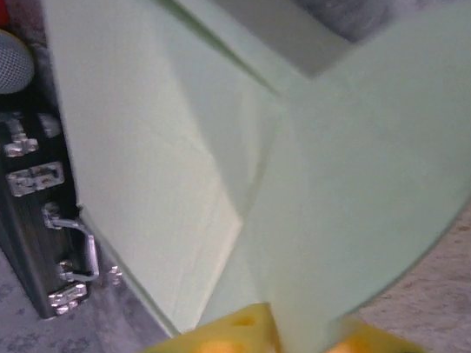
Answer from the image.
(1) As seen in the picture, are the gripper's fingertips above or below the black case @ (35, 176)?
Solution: Below.
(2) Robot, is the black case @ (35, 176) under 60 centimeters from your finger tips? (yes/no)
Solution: Yes.
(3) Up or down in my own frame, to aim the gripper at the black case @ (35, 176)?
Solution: Down.
